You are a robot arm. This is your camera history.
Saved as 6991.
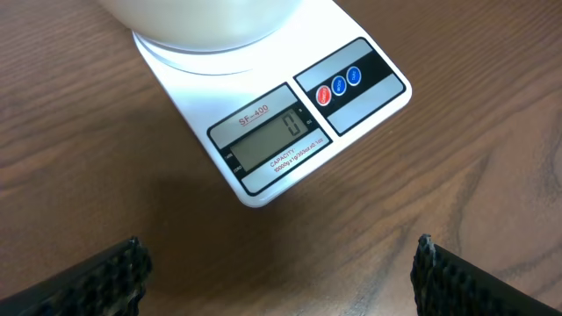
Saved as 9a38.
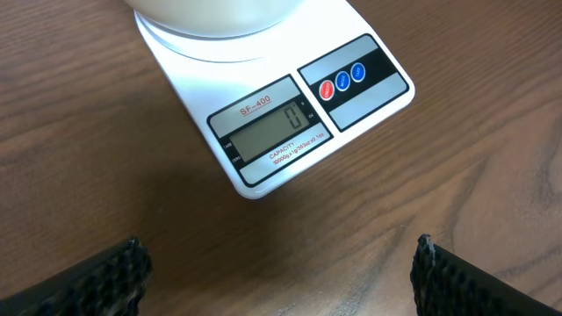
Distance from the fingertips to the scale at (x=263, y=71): 14 centimeters.
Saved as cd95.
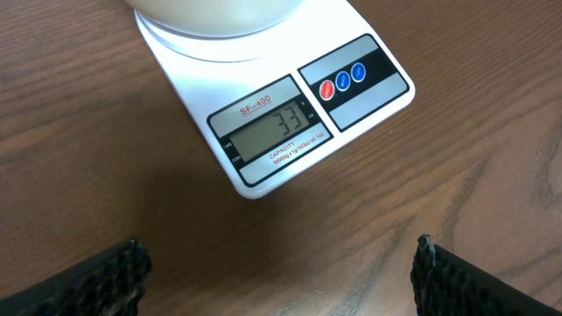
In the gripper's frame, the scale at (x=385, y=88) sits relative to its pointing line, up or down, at 3 centimeters up.
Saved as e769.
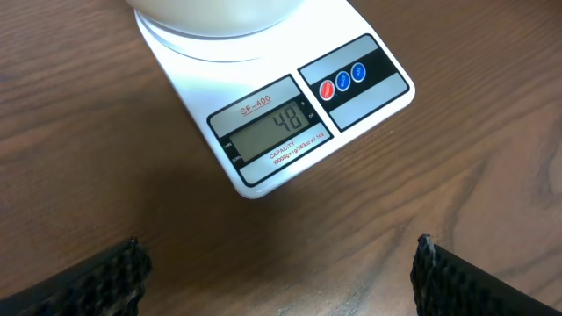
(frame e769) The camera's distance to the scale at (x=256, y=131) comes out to 19 centimeters.
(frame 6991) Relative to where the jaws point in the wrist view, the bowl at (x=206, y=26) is 7 centimeters up.
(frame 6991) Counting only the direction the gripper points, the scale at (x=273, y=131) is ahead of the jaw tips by 11 centimeters.
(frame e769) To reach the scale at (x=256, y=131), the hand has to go left.
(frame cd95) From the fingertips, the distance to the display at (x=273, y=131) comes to 11 centimeters.
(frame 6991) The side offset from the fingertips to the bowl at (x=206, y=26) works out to 4 centimeters to the left.
